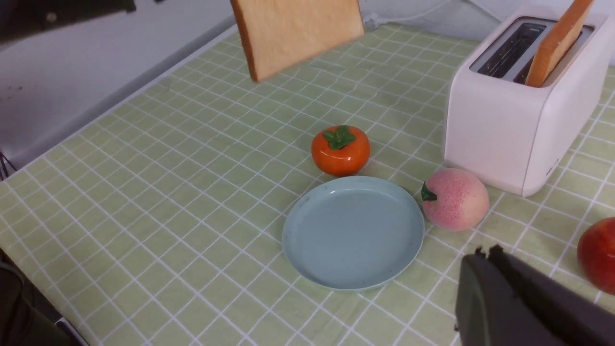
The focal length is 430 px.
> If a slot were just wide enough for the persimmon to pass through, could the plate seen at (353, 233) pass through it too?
No
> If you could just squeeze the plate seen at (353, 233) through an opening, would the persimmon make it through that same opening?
Yes
